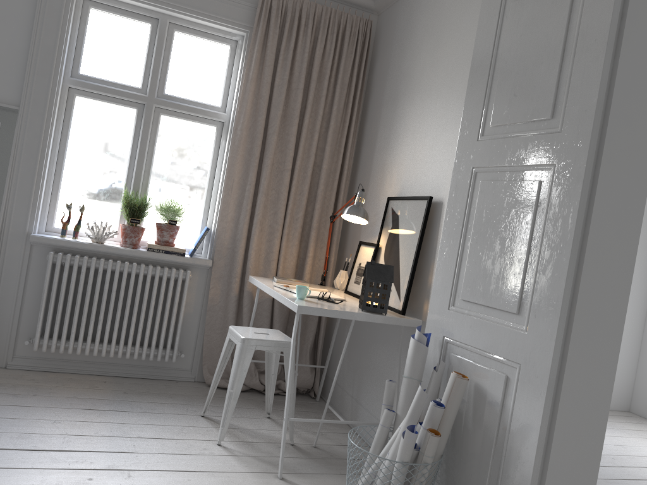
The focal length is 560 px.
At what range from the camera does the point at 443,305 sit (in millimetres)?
2377

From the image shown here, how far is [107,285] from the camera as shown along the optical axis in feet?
11.2

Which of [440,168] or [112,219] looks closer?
[440,168]

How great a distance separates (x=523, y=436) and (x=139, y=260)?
256 cm

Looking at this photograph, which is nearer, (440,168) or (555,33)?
(555,33)

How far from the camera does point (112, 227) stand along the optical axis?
3.64 metres

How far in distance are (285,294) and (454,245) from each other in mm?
918

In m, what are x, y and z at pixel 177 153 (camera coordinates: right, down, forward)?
(-0.98, -0.58, 3.75)

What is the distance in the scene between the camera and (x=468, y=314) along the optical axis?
2.25m

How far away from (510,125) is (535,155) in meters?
0.20

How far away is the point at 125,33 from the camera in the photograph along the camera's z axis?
3.60 metres

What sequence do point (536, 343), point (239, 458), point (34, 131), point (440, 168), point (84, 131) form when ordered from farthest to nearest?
point (84, 131) → point (34, 131) → point (440, 168) → point (239, 458) → point (536, 343)

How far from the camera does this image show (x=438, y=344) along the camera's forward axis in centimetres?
237

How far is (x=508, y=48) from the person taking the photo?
2.26 meters

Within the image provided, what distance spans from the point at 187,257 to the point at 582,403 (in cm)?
248

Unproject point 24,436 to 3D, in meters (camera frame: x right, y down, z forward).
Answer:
(-1.33, 0.87, 2.49)

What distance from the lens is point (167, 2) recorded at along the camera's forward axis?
3.53m

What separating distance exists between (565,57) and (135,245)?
2.65 m

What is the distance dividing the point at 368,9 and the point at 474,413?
2.96 meters

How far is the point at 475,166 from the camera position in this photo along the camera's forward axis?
233 cm

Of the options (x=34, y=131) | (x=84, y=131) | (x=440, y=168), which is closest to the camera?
(x=440, y=168)

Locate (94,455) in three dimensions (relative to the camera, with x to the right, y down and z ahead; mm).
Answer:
(-990, 930, 2422)

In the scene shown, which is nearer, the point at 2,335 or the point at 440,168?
the point at 440,168
